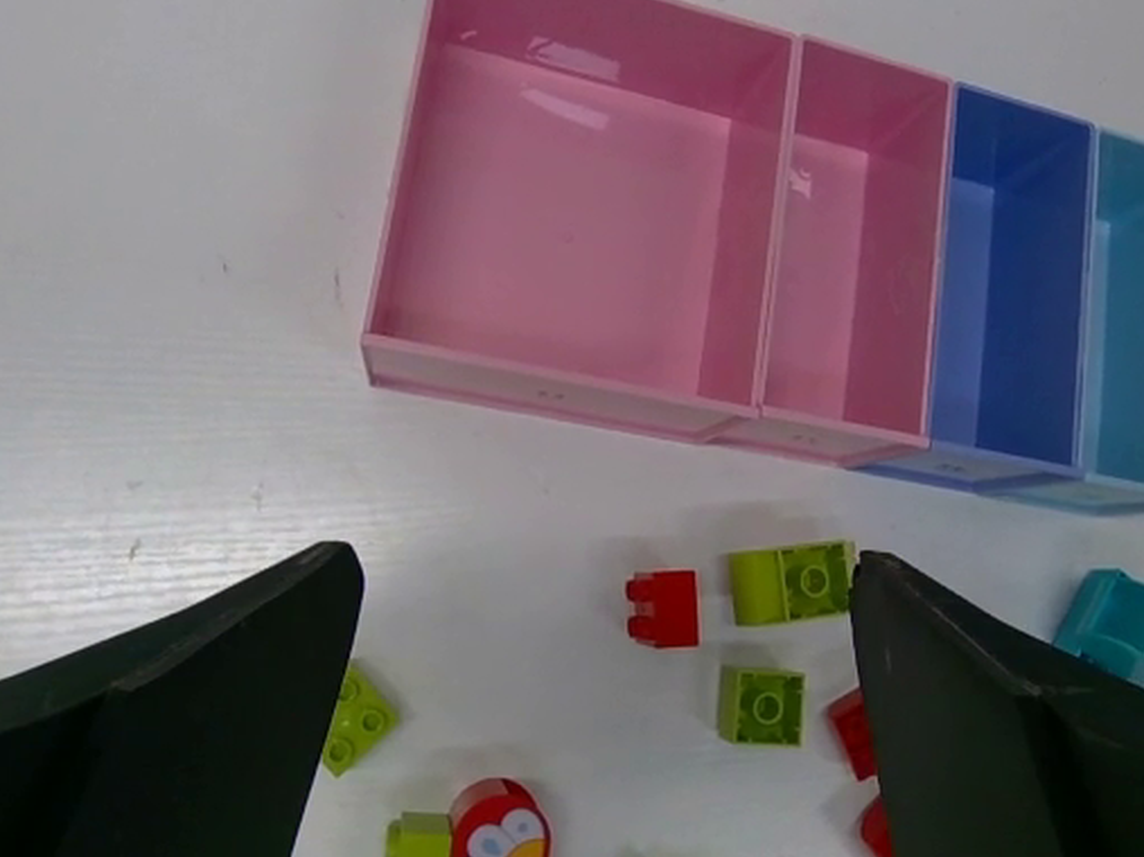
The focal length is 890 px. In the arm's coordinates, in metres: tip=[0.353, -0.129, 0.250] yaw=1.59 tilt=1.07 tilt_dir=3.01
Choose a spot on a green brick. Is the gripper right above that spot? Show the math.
Green brick: pixel (761, 702)
Where the gripper would land: (466, 598)
Gap right in the image ≈ 0.129 m
Gap up in the image ≈ -0.044 m
Image right, in the arm's axes = (cos(yaw), sin(yaw)) = (cos(1.59), sin(1.59)) = (-0.019, 1.000)
Image up, in the arm's axes = (-sin(yaw), cos(yaw)) = (-1.000, -0.019)
Move = gap right × image right + gap up × image up = 0.129 × (-0.019, 1.000) + (-0.044) × (-1.000, -0.019) = (0.042, 0.130) m
Target = tip + move = (0.353, -0.129) + (0.042, 0.130) = (0.395, 0.001) m
Length of the move = √(0.042² + 0.130²) = 0.137 m
Lined up (within 0.02 m)? 0.137 ≥ 0.02, so no
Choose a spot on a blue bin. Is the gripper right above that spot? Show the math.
Blue bin: pixel (1018, 195)
Where the gripper would land: (466, 598)
Gap right in the image ≈ 0.265 m
Gap up in the image ≈ 0.204 m
Image right, in the arm's axes = (cos(yaw), sin(yaw)) = (cos(1.59), sin(1.59)) = (-0.019, 1.000)
Image up, in the arm's axes = (-sin(yaw), cos(yaw)) = (-1.000, -0.019)
Move = gap right × image right + gap up × image up = 0.265 × (-0.019, 1.000) + 0.204 × (-1.000, -0.019) = (-0.209, 0.261) m
Target = tip + move = (0.353, -0.129) + (-0.209, 0.261) = (0.144, 0.132) m
Length of the move = √((-0.209)² + 0.261²) = 0.334 m
Lined up (within 0.02 m)? 0.334 ≥ 0.02, so no
